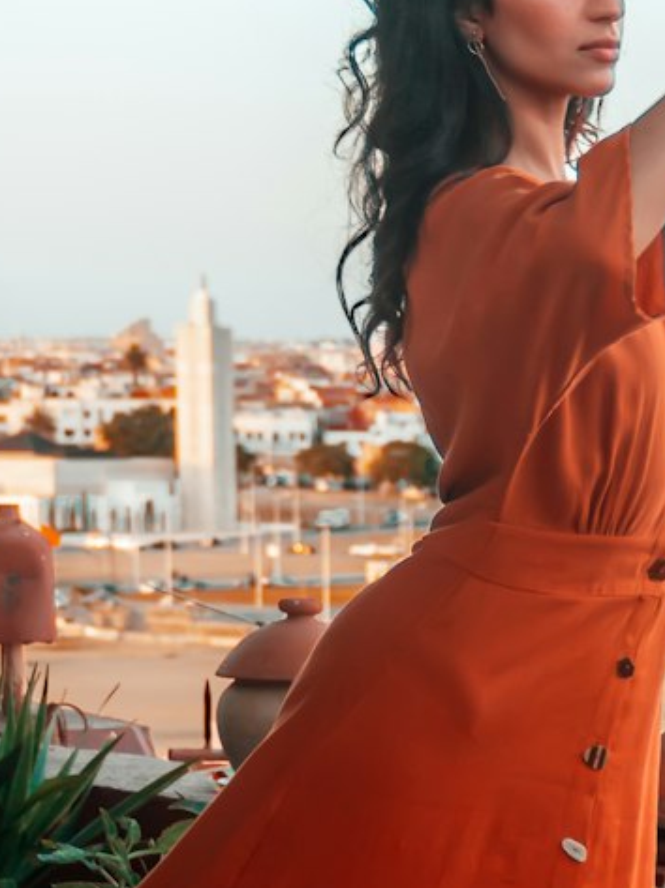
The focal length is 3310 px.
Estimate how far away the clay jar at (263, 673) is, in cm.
664.1
